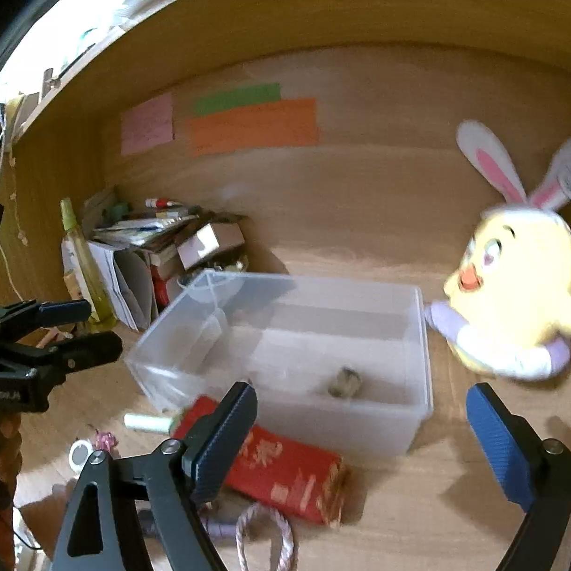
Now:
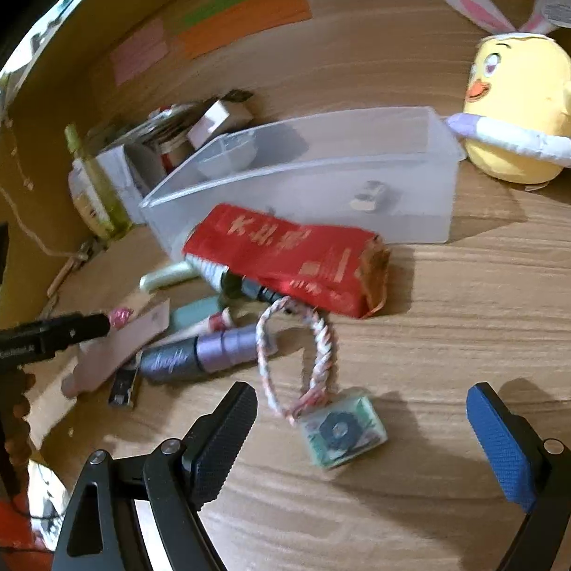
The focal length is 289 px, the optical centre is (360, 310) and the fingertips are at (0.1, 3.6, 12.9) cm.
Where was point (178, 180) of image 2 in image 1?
[163, 329]
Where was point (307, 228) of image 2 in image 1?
[278, 440]
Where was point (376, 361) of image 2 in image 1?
[327, 559]
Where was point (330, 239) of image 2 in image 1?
[299, 462]
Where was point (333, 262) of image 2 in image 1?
[300, 489]
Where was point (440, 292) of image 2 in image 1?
[388, 508]
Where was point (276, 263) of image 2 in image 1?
[251, 477]
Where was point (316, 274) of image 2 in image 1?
[284, 501]
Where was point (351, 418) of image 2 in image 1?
out of view
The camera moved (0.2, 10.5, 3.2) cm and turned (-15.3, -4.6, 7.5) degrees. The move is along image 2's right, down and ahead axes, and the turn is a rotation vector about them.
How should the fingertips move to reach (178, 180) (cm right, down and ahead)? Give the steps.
Match in image 1: (163, 329)
Lens distortion: too large to triangulate
Depth by eye: about 22.3 cm
Right of the camera: about -17.9 cm
Down from the camera: about -12.8 cm
From the fingertips = (right, down, depth) - fingertips = (-17.9, -12.8, 22.3) - (0.1, 3.6, 12.9) = (-18.0, -16.4, 9.4) cm
Is that point where the fingertips would close? no
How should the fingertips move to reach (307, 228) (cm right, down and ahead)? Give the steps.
Match in image 1: (278, 440)
Lens distortion: too large to triangulate
Depth by eye: about 18.9 cm
Right of the camera: about -3.6 cm
Down from the camera: about -5.6 cm
From the fingertips = (right, down, depth) - fingertips = (-3.6, -5.6, 18.9) - (0.1, 3.6, 12.9) = (-3.7, -9.2, 6.0) cm
Is that point where the fingertips would close? no
